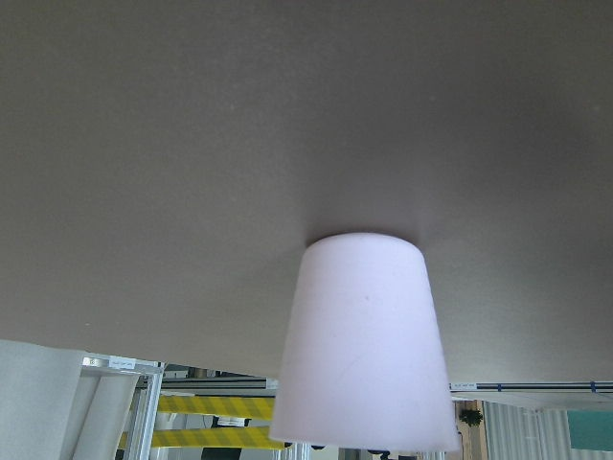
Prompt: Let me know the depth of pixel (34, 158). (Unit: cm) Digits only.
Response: 15.4

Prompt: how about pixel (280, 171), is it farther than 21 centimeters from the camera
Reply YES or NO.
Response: NO.

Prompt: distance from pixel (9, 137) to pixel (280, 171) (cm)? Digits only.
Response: 8.8

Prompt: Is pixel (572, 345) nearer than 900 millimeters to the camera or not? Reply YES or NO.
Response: YES.

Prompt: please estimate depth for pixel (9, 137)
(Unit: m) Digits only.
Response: 0.142

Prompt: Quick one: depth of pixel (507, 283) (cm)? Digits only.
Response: 25.1

